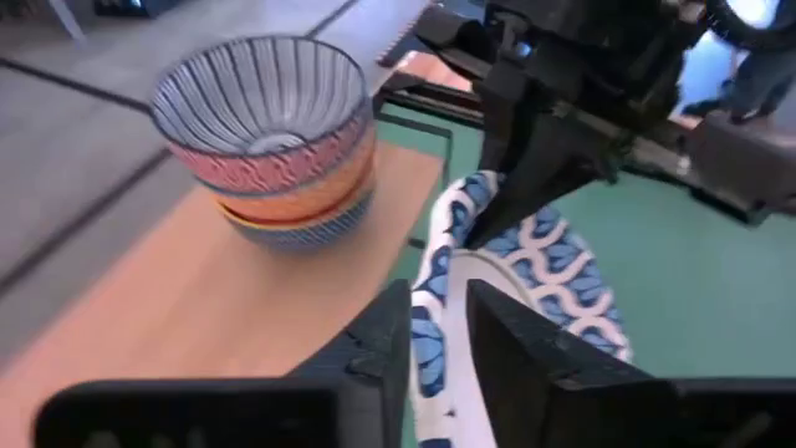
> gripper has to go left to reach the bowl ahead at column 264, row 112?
yes
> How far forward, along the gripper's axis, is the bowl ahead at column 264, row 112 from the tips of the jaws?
around 18.1cm
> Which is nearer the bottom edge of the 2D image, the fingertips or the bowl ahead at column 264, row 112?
the fingertips
